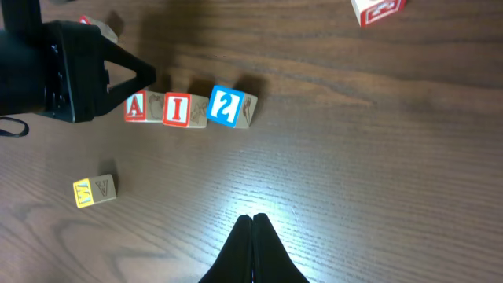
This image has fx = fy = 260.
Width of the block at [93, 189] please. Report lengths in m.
0.029 m
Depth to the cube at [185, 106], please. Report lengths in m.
0.228 m
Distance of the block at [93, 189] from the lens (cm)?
28.5 cm
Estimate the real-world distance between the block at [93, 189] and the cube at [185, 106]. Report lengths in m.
0.157 m
